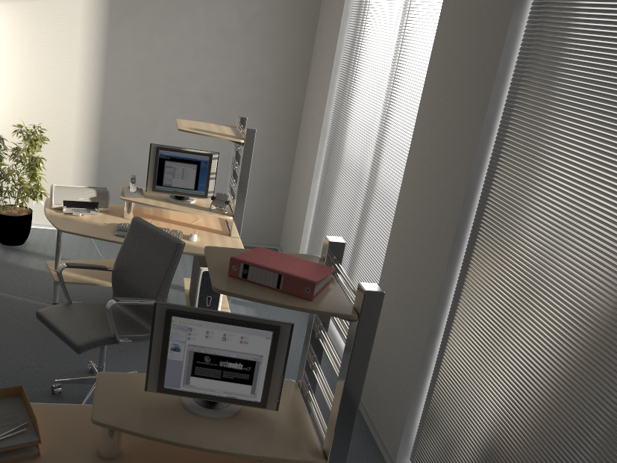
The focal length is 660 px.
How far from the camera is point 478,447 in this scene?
3.15 meters

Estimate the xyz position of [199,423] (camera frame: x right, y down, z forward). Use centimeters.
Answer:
(-41, 72, 245)

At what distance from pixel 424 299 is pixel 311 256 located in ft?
3.99

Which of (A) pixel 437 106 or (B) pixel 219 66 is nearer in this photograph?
(A) pixel 437 106

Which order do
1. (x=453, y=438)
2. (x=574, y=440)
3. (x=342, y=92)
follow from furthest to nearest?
(x=342, y=92), (x=453, y=438), (x=574, y=440)

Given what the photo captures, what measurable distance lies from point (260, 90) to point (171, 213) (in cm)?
189

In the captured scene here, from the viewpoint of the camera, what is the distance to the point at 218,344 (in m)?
2.44

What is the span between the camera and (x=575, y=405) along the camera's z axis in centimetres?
253

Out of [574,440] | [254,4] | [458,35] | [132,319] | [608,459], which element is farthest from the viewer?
[254,4]

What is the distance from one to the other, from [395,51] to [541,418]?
2799 mm

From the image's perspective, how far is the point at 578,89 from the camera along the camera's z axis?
2699 mm

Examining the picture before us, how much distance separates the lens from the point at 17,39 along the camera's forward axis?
19.3 feet

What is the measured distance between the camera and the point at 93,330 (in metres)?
3.65

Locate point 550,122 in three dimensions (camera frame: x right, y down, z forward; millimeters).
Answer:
(1027, -463, 2856)

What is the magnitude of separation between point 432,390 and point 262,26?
13.4ft

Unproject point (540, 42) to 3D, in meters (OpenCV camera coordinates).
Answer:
(1.02, -0.83, 2.98)

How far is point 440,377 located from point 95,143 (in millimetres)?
4251

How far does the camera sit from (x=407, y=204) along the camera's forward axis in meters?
4.02

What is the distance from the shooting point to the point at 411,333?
3802mm

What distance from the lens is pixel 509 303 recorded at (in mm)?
3012

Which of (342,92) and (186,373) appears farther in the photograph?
(342,92)

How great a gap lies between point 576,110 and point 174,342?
1.83 m

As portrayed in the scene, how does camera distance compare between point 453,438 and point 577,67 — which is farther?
point 453,438
